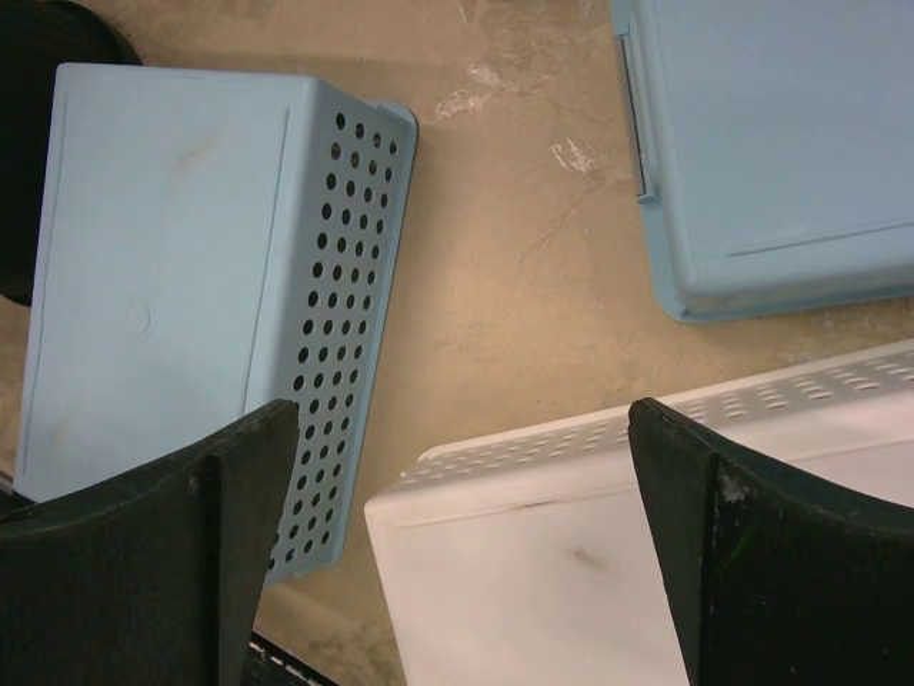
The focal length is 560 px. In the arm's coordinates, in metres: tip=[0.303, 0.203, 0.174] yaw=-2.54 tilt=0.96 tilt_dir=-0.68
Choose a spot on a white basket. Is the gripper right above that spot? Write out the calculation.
White basket: at (511, 543)
Where the gripper would land: (583, 383)
Gap right in the image: about -0.013 m
Gap up in the image: about -0.061 m
Image right, in the arm's axes = (cos(yaw), sin(yaw)) = (cos(-2.54), sin(-2.54)) = (-0.824, -0.566)
Image up, in the arm's axes = (-sin(yaw), cos(yaw)) = (0.566, -0.824)
Move = gap right * image right + gap up * image up = -0.013 * (-0.824, -0.566) + (-0.061) * (0.566, -0.824) = (-0.024, 0.058) m
New position = tip + move = (0.303, 0.203) + (-0.024, 0.058) = (0.279, 0.261) m
Distance to move = sqrt((-0.024)^2 + 0.058^2) = 0.063 m
Lined up (within 0.02 m)? 0.063 >= 0.02, so no
